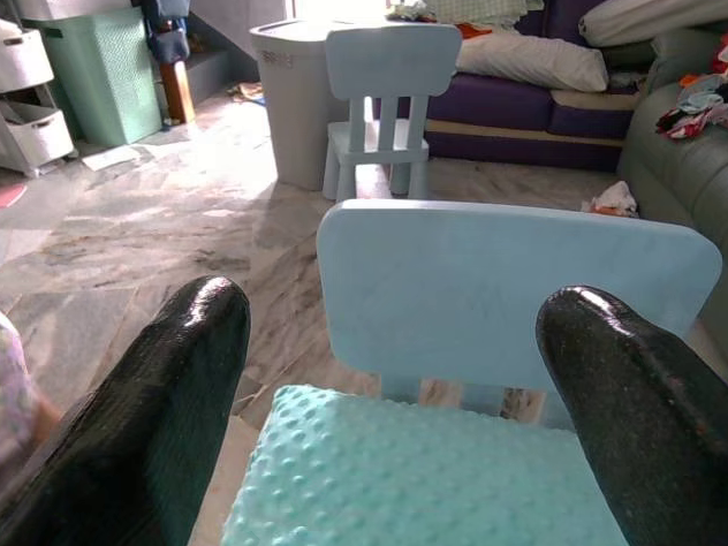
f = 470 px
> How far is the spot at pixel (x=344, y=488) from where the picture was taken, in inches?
~16.1 inches.
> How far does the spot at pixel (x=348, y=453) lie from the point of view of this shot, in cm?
~43.5 centimetres.
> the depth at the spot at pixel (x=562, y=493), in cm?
~40.5 centimetres.
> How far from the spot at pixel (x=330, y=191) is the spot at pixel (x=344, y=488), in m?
~1.511 metres.
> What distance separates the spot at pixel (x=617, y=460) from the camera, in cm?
~7.6 centimetres.
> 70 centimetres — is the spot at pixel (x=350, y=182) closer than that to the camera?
No.
